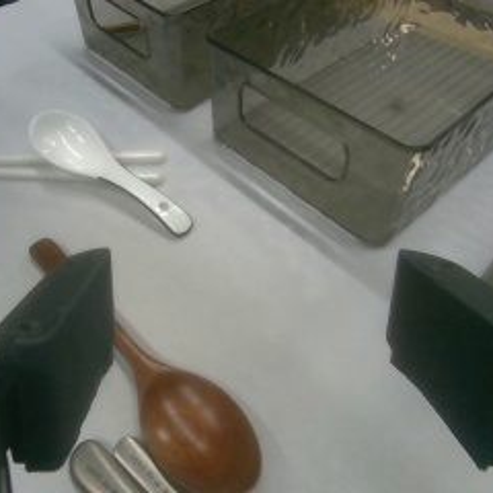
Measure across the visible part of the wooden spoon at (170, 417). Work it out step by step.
Physical size: about 3.7 cm
Endpoints: (146, 442), (208, 380)
Size in the image = sqrt((208 - 146)^2 + (442 - 380)^2) = 88 px
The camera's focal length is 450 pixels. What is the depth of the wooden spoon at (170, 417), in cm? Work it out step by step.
Depth = focal length * physical size / size in the image = 450 * 3.7 / 88 = 18.9 cm
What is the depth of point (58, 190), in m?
0.306
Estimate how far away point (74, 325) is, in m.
0.076
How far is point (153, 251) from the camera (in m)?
0.271
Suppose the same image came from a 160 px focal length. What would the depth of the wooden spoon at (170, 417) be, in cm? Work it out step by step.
Depth = focal length * physical size / size in the image = 160 * 3.7 / 88 = 6.7 cm
